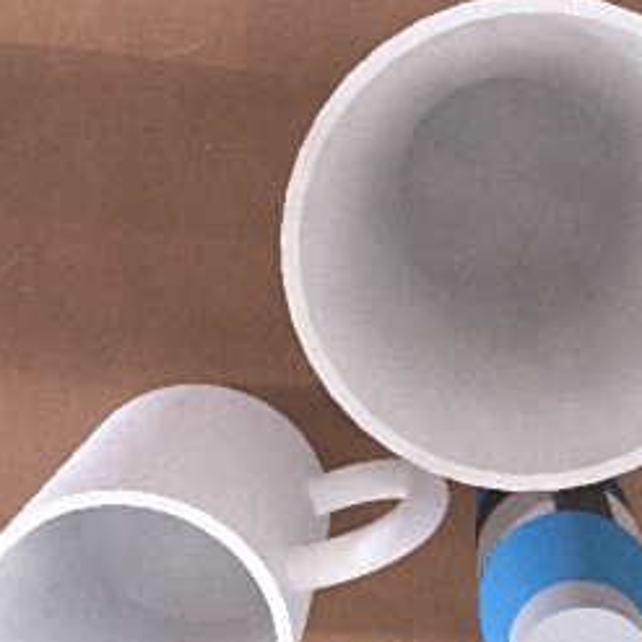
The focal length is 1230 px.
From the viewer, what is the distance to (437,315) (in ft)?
0.95

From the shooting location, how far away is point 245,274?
0.33 meters

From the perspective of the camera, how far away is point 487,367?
0.27 metres

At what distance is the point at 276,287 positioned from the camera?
33.4 centimetres

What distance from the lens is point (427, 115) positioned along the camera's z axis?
0.32 metres

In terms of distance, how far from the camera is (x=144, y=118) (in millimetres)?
328

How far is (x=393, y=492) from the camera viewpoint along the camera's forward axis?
31.1 cm

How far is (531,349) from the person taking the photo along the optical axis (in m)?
0.28

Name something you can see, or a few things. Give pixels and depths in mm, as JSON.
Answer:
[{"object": "bottle", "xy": [570, 601], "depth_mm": 248}, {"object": "cup", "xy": [531, 243], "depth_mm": 320}, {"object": "mug", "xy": [159, 604], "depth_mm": 353}]
